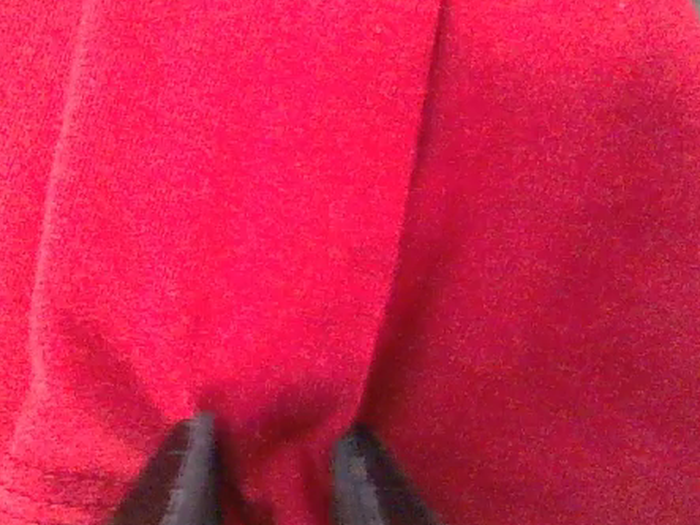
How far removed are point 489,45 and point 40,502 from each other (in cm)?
10.3

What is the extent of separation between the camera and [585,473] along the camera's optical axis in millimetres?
96

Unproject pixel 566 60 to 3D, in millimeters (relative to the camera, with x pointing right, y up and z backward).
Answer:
(31, 29, -92)

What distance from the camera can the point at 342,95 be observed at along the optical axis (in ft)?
0.310

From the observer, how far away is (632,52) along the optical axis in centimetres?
9.1

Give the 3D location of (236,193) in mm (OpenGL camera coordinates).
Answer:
(-18, 11, -95)

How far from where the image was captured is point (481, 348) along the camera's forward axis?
9.4 centimetres

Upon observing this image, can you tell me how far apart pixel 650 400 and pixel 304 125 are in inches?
2.60

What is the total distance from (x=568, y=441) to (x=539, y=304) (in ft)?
0.069

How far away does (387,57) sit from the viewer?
0.094 metres

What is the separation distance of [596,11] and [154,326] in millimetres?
81

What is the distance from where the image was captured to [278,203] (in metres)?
0.095

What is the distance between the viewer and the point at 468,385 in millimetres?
94

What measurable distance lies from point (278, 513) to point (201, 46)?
7.3cm

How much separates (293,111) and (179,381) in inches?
1.81

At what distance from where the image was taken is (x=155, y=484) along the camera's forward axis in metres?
0.070

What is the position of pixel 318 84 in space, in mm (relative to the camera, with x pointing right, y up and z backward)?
(-5, 28, -94)

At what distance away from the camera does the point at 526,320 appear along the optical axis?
3.72 inches
